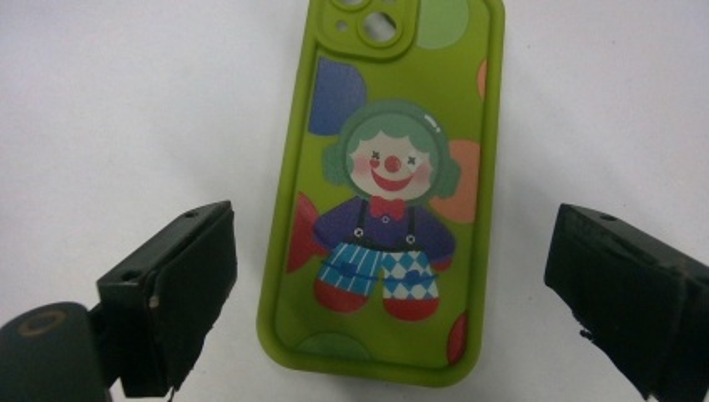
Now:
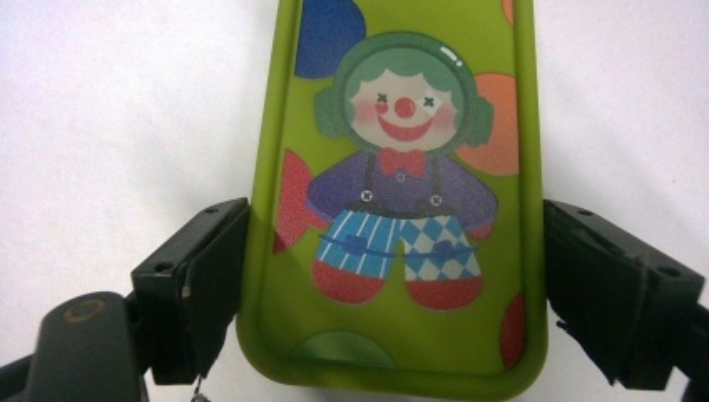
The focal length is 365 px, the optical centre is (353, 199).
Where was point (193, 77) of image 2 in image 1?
[212, 125]
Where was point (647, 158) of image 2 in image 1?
[604, 189]
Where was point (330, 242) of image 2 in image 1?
[329, 266]
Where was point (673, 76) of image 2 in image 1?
[624, 117]
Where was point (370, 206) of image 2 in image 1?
[360, 241]
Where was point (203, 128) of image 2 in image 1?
[221, 168]
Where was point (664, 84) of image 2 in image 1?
[617, 124]
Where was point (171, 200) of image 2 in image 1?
hidden
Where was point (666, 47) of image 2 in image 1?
[617, 93]
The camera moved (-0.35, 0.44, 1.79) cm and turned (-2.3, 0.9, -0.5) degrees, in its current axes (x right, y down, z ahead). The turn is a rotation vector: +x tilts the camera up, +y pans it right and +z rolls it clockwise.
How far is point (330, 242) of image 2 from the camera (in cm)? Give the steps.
Same point in image 1: (329, 266)
Lens distortion: small
Corrected for the turn = (329, 266) rotated by (2.3, -0.9, 0.5) degrees = (323, 251)
Shift in y = 251 - 242 = 9 px, too small to triangulate
Depth ~ 8.3 cm
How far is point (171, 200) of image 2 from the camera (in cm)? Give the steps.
Same point in image 1: hidden, so can't triangulate
Depth ~ 11.3 cm
